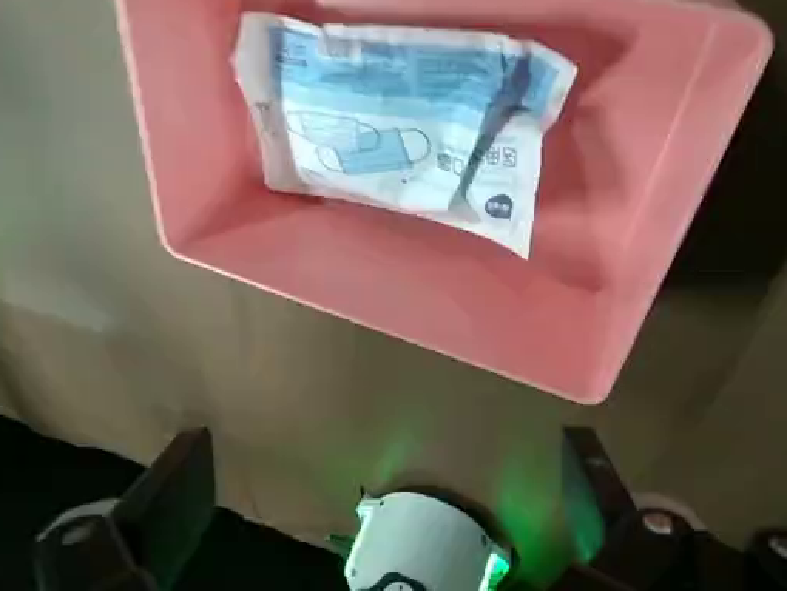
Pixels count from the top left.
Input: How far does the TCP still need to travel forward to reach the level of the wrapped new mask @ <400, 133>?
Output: 256 mm
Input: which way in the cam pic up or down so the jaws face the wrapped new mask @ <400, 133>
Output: up
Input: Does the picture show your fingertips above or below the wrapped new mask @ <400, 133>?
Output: below
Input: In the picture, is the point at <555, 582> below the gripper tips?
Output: yes
